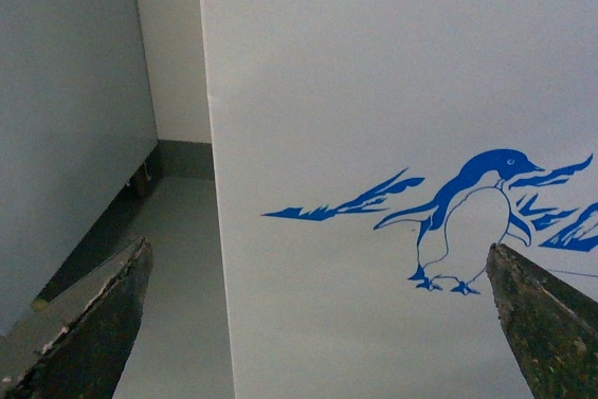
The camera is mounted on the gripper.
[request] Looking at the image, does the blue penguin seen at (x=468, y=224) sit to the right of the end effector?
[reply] Yep
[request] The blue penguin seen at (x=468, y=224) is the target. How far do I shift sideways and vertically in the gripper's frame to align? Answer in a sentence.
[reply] The alignment correction needed for the blue penguin seen at (x=468, y=224) in the tool frame is 12.3 cm to the right and 11.4 cm down.
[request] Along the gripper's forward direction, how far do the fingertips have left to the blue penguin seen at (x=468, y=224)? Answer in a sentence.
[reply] The axial distance from the jaws to the blue penguin seen at (x=468, y=224) is 15.8 cm.
